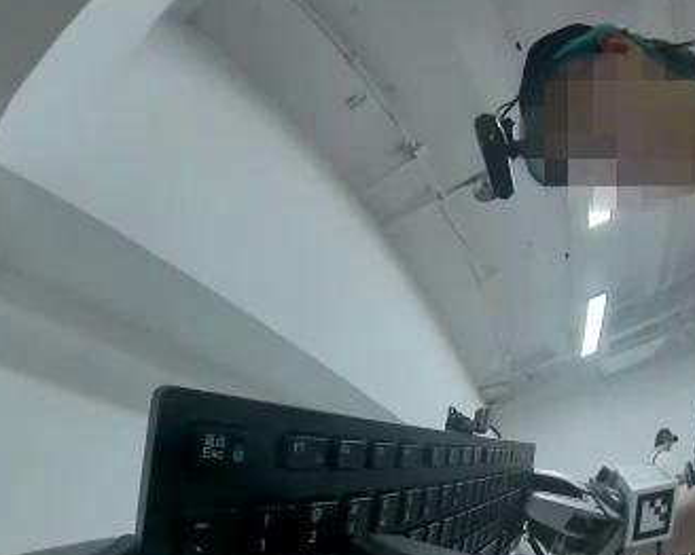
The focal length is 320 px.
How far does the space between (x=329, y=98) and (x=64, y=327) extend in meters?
1.85

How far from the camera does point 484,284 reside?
9.909 ft

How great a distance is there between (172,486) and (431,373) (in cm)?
158.6

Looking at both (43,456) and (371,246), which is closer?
(43,456)

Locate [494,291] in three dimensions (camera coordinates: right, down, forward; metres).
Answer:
(1.382, 0.080, 3.105)

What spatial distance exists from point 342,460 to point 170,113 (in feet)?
2.48

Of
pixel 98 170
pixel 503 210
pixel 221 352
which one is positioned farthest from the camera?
pixel 503 210

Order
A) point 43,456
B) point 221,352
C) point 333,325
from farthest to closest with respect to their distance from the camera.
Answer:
1. point 333,325
2. point 221,352
3. point 43,456

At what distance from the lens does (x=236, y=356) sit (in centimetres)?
54.8

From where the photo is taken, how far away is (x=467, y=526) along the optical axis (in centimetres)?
14.7

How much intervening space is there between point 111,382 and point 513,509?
1.671ft

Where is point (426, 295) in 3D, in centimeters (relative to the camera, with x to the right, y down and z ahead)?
(69.7, 14.3, 293.8)

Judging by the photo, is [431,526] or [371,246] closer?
[431,526]

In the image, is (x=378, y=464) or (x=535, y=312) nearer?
(x=378, y=464)

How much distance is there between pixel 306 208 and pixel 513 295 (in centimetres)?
276.8

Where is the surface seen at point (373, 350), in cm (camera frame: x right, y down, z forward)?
(8.0, 20.3, 91.7)

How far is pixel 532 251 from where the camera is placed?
9.244ft

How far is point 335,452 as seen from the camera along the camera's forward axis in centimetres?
9.9

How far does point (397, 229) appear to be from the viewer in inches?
97.16

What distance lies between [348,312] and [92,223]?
665 mm

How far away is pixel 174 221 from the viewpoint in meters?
0.43

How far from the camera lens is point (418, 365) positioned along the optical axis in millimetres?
1359

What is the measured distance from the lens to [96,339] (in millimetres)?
368
